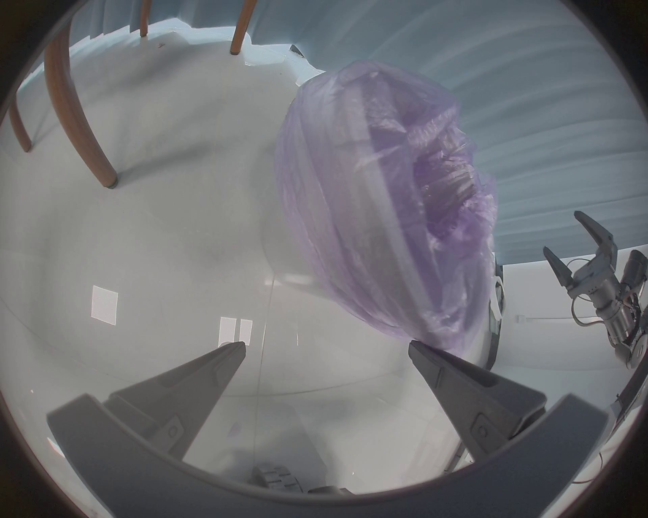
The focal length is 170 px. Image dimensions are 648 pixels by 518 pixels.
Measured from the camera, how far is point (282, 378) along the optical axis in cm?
26.0

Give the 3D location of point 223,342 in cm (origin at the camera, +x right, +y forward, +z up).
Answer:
(-14.8, 22.3, -12.3)

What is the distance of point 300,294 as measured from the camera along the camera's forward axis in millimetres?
295

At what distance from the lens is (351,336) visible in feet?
1.139

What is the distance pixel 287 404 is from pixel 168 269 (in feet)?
0.974

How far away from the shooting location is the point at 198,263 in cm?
21.5

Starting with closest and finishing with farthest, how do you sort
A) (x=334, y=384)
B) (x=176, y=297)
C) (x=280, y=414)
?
(x=176, y=297), (x=280, y=414), (x=334, y=384)

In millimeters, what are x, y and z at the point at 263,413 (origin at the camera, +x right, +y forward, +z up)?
(-105, 231, -267)

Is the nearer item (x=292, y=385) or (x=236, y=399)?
(x=236, y=399)

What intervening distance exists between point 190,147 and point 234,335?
306mm

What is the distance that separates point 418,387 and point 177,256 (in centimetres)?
75.9

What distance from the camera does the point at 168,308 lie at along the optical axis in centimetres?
18.7

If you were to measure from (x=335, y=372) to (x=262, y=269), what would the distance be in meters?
0.253

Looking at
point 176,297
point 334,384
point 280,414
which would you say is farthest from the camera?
point 334,384

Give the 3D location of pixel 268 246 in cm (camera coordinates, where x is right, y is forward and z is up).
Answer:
(-8.9, 27.2, 2.1)

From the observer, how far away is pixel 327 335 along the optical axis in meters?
0.317

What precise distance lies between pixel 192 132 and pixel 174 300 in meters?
0.273

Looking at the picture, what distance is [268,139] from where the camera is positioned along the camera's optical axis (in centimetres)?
28.2

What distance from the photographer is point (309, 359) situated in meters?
0.291

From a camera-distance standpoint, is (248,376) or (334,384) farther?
(334,384)

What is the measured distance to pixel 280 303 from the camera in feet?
0.902

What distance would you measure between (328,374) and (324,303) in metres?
0.148
